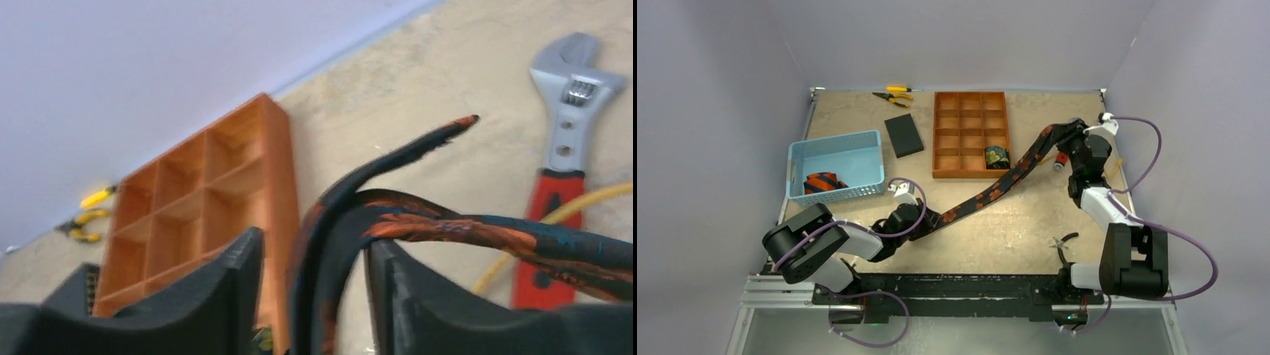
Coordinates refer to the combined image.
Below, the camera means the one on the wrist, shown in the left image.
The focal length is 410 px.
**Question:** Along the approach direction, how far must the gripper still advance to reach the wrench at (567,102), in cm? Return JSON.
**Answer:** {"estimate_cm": 15.4}

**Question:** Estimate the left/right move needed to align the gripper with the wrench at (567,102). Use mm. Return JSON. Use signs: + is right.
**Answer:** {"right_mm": 186}

